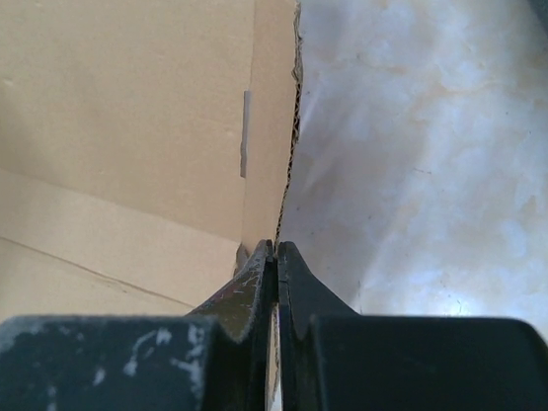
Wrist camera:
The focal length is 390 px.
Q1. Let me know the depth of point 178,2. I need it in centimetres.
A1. 19.9 centimetres

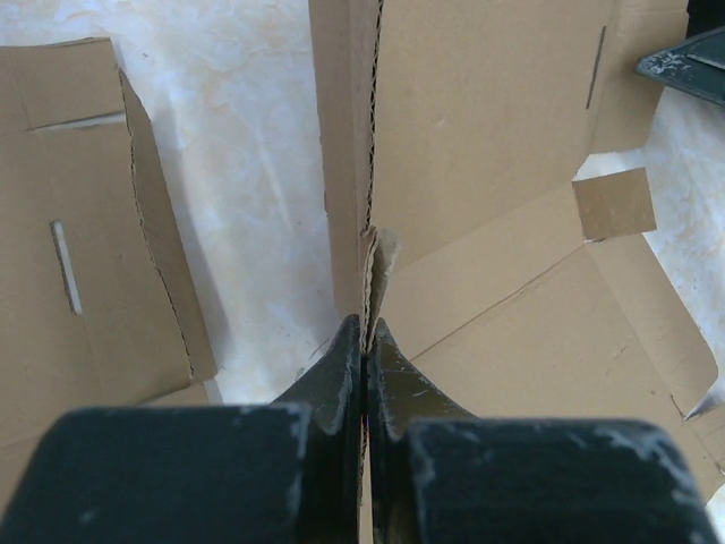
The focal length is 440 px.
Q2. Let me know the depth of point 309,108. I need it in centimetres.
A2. 34.3 centimetres

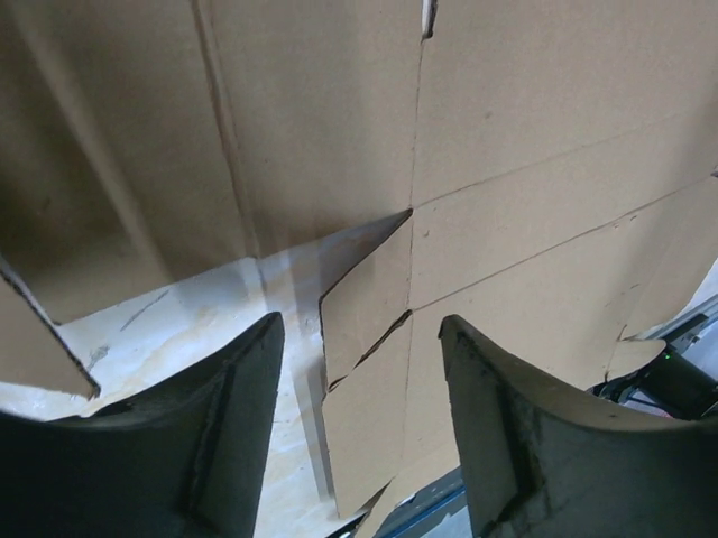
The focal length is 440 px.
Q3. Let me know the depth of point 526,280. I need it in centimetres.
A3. 25.4 centimetres

